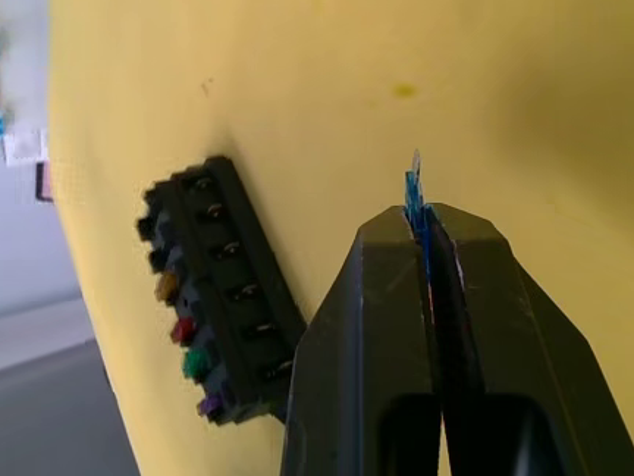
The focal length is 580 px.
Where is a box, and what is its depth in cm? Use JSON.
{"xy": [216, 287], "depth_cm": 20.2}
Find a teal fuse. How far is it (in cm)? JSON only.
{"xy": [411, 185], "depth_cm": 10.7}
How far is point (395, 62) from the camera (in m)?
0.131
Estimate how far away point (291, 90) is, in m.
0.177
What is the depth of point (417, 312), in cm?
6.7
